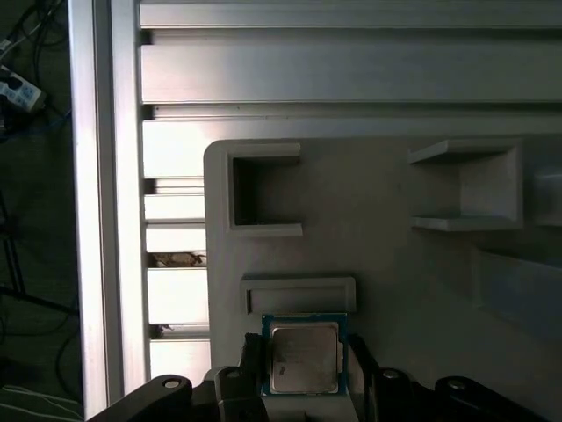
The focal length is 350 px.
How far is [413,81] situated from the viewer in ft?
0.614

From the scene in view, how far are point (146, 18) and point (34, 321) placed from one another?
45.71 inches

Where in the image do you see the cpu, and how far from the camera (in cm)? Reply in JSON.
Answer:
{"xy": [302, 355], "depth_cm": 15.0}

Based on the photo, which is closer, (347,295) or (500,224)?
(500,224)

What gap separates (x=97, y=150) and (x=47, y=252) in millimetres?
1037

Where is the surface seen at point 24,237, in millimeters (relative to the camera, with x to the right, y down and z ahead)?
(-762, 65, 1018)

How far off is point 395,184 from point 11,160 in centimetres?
119.2

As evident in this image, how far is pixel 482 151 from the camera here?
147 millimetres

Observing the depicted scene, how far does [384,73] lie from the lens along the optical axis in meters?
0.187

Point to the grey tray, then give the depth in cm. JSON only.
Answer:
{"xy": [394, 290], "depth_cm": 18.5}

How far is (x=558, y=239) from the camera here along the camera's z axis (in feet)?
0.610

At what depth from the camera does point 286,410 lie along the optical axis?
185 millimetres

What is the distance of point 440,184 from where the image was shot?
0.599 feet

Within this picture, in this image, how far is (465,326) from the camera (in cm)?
18.7

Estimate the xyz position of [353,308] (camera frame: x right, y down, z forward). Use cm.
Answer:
(3.7, 4.7, 17.7)

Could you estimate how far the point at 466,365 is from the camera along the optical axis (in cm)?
18.8

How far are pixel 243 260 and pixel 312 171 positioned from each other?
58 millimetres

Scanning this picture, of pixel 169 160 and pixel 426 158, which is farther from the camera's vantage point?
pixel 169 160

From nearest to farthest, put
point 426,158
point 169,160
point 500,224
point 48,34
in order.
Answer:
1. point 500,224
2. point 426,158
3. point 169,160
4. point 48,34
